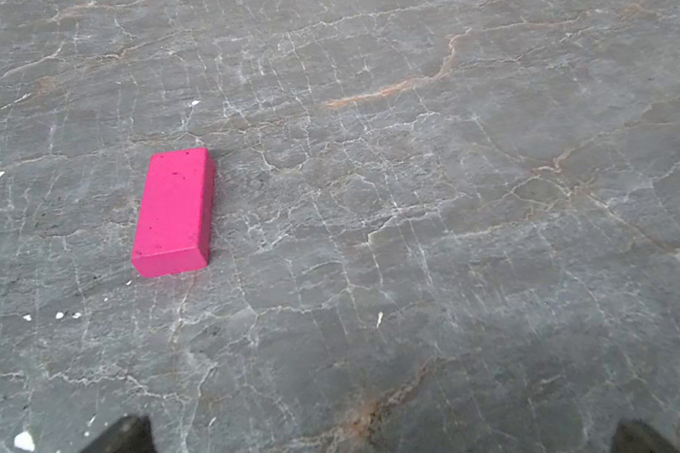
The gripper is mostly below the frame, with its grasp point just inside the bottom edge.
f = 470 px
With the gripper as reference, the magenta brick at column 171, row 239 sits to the left.
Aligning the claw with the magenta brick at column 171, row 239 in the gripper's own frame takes 96 millimetres left and 29 millimetres down.
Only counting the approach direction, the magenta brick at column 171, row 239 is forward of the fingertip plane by 109 millimetres.
